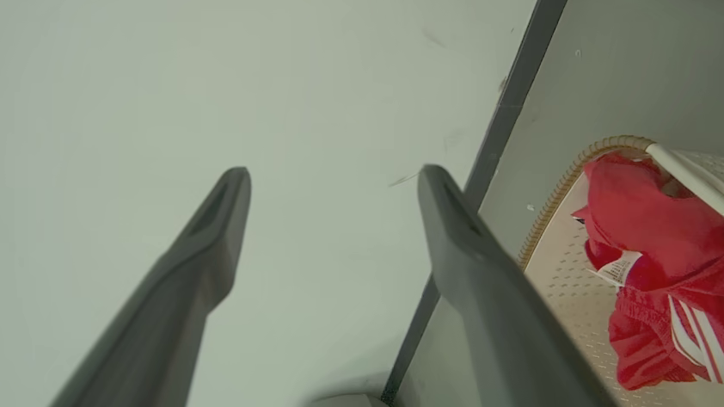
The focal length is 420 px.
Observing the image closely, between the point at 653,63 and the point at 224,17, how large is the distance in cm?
48.3

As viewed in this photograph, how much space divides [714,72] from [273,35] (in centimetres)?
46.1

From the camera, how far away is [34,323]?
691mm

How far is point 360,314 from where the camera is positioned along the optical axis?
0.942 meters

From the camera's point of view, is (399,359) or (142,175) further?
(399,359)

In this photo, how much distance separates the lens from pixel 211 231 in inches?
3.26

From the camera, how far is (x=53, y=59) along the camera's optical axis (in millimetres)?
456

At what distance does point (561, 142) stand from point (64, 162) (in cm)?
69.8

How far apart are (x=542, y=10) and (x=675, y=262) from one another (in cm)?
40.0

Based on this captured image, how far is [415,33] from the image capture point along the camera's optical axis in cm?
57.4

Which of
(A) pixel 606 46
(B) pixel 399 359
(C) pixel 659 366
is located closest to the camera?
(C) pixel 659 366

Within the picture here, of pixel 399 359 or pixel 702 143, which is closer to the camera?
pixel 702 143

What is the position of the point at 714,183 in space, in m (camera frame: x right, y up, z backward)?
(0.207, 0.012, -0.271)

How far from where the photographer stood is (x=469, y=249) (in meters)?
0.084

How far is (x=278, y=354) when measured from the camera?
0.931 m

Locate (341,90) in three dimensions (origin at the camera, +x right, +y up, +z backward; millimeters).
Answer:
(-27, 163, -607)

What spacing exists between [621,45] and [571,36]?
0.084 meters

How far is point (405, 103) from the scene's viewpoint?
655mm

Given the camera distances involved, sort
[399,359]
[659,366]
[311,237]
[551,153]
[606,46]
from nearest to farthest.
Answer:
[659,366] → [606,46] → [551,153] → [311,237] → [399,359]

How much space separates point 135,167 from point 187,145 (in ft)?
0.281

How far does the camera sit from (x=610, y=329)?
47.1cm

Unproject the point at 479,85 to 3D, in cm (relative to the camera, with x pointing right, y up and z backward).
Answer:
(18.1, 18.3, -67.0)
